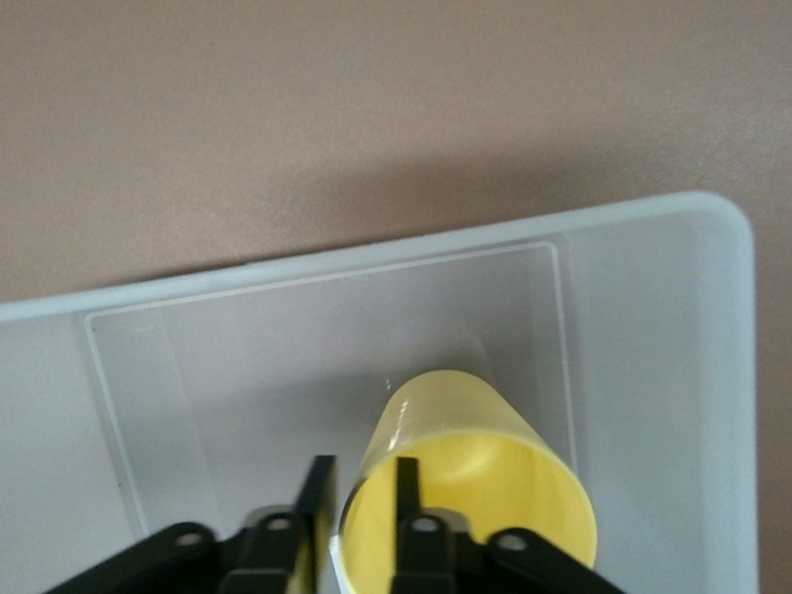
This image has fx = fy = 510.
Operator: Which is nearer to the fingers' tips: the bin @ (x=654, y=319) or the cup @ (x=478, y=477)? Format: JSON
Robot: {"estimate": "cup"}
